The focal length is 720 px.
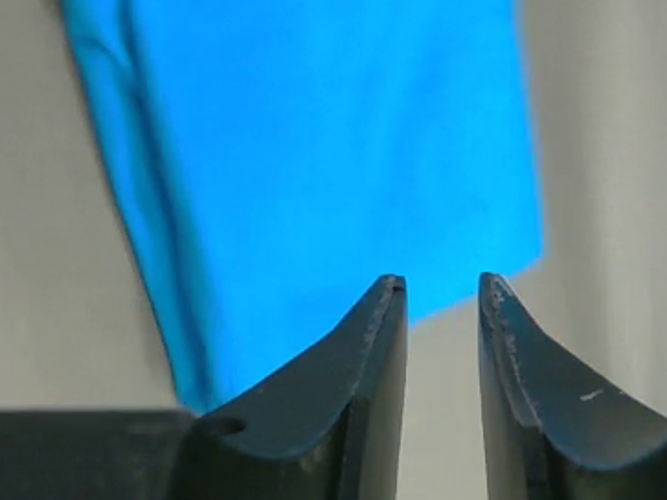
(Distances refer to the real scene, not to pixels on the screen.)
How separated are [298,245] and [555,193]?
235 mm

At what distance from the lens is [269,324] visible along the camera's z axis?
0.31m

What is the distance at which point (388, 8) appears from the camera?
1.097 ft

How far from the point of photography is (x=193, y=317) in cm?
29.9

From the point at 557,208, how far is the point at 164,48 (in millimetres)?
309

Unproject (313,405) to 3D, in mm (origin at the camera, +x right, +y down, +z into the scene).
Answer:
(-2, 18, 85)

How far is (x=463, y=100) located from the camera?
0.38 meters

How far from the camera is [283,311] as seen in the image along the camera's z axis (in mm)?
319

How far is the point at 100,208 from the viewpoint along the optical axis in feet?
0.95

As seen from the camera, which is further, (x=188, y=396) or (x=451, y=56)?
(x=451, y=56)

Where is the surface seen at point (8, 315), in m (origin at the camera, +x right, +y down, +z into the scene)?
(-0.114, 0.022, 0.274)

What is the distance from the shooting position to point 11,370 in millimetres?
279

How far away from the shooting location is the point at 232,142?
0.29 m

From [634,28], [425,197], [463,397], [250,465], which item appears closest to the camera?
[250,465]

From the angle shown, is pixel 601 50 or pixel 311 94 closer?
pixel 311 94

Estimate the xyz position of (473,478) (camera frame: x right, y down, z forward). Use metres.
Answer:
(0.091, 0.148, 0.467)

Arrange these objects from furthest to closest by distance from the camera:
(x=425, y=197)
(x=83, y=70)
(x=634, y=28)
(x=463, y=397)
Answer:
(x=634, y=28)
(x=463, y=397)
(x=425, y=197)
(x=83, y=70)

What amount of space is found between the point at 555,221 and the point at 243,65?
0.28 metres

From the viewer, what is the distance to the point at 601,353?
0.56m

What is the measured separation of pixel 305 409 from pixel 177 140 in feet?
0.69

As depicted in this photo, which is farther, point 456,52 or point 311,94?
point 456,52

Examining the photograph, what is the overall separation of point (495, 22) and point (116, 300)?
24.5 cm

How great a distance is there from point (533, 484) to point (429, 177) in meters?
0.32
